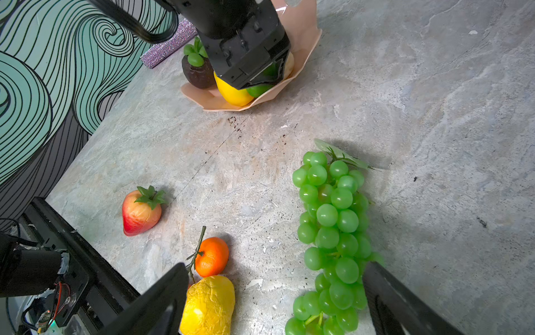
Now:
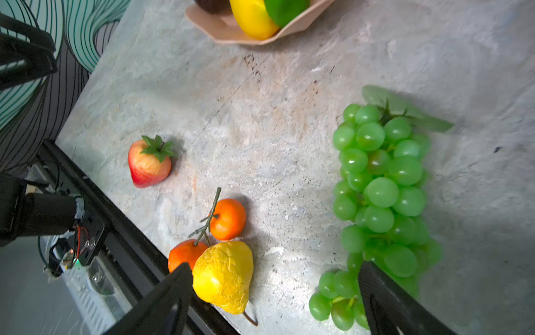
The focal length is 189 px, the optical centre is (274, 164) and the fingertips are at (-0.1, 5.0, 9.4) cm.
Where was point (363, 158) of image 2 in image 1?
[314, 191]
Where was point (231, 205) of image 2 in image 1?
[216, 242]
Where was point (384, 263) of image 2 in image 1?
[336, 273]
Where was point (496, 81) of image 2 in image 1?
[407, 131]
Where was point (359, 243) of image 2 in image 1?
[317, 261]
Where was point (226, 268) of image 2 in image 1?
[208, 298]
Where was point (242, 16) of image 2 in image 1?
[225, 92]
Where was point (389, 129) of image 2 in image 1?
[333, 168]
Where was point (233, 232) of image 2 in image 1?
[217, 268]
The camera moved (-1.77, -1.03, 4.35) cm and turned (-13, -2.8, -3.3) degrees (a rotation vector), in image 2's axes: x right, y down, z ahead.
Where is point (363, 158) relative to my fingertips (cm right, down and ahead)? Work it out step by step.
Match in image 1: (314, 191)
Lens distortion: small
Corrected for the turn = (314, 191) rotated by (13, 2.8, 3.3) degrees = (323, 151)
Shift in x = 323 - 363 = -40 px
Pixels from centre = 323 - 274 = 49 px
Depth = (focal length · move right - pixels from centre · move ahead) / shift = (189 · (-1.77) - 49 · 4.35) / (-40) = (-334.53 - 213.15) / (-40) = -547.68 / (-40) = 13.7 cm
Right of the camera = (x - centre x) · depth / focal length = (363 - 274) · 13.7 / 189 = 6.5 cm
Down from the camera = (y - centre y) · depth / focal length = (158 - 164) · 13.7 / 189 = -0.4 cm
Offset = (right, down, depth) - fingertips = (6.5, -0.4, 13.7) - (-0.1, 5.0, 9.4) = (6.6, -5.4, 4.3) cm
Would the fingertips close on that exact spot? no
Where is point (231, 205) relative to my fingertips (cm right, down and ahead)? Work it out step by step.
Match in image 1: (216, 242)
Lens distortion: small, but non-square pixels can throw off triangulation
Depth by eye ≈ 20.5 cm
Right of the camera ≈ -4.7 cm
Down from the camera ≈ 4.1 cm
Offset = (right, down, depth) - fingertips = (-4.7, 4.1, 20.5) - (-0.1, 5.0, 9.4) = (-4.6, -0.9, 11.1) cm
Would the fingertips close on that exact spot? no
